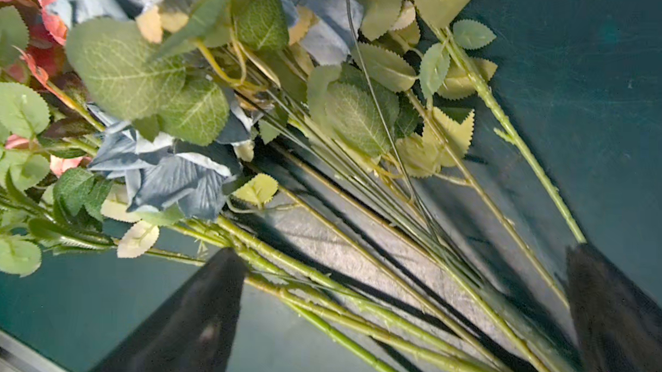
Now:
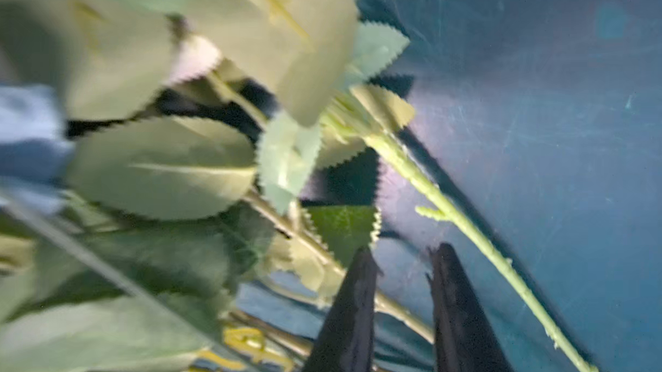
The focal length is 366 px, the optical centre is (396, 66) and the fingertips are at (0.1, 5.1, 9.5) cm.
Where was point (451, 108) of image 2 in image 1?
[517, 76]
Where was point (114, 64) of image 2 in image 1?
[380, 10]
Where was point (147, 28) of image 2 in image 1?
[394, 0]
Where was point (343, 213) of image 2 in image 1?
[453, 120]
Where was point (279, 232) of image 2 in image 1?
[419, 121]
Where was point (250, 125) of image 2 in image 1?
[416, 58]
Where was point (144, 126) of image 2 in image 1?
[375, 48]
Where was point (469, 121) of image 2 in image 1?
[527, 85]
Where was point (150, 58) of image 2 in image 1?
[392, 13]
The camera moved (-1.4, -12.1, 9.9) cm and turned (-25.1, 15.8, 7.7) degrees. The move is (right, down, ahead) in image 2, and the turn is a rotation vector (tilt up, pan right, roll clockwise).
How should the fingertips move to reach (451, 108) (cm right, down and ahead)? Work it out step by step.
Same point in image 1: (517, 76)
Lens distortion: small
With the camera's turn undone = (517, 76) rotated by (25.1, -15.8, -7.7) degrees = (406, -101)
Parallax in y = -101 − 108 = -209 px
Pixels from centre = -101 − 66 = -167 px
Depth = (focal length × move down − pixels from centre × move ahead) ÷ parallax = (366 × (-12.1) − (-167) × 9.9) ÷ (-209) = (-4428.6 − (-1653.3)) ÷ (-209) = -2775.3 ÷ (-209) = 13.3 cm
Right of the camera = (x − centre x) × depth ÷ focal length = (451 − 396) × 13.3 ÷ 366 = 2.0 cm
Down from the camera = (y − centre y) × depth ÷ focal length = (108 − 66) × 13.3 ÷ 366 = 1.5 cm
Offset = (right, down, depth) − fingertips = (2.0, 1.5, 13.3) − (0.1, 5.1, 9.5) = (1.9, -3.6, 3.8) cm
Between the fingers? no
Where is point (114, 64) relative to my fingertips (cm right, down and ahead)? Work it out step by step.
Same point in image 1: (380, 10)
Lens distortion: small
With the camera's turn undone = (380, 10) rotated by (25.1, -15.8, -7.7) degrees = (237, -178)
Parallax in y = -178 − 64 = -242 px
Pixels from centre = -178 − 66 = -244 px
Depth = (focal length × move down − pixels from centre × move ahead) ÷ parallax = (366 × (-12.1) − (-244) × 9.9) ÷ (-242) = (-4428.6 − (-2415.6)) ÷ (-242) = -2013 ÷ (-242) = 8.3 cm
Right of the camera = (x − centre x) × depth ÷ focal length = (114 − 396) × 8.3 ÷ 366 = -6.4 cm
Down from the camera = (y − centre y) × depth ÷ focal length = (64 − 66) × 8.3 ÷ 366 = 0.0 cm
Offset = (right, down, depth) − fingertips = (-6.4, 0.0, 8.3) − (0.1, 5.1, 9.5) = (-6.5, -5.1, -1.2) cm
Between the fingers? no
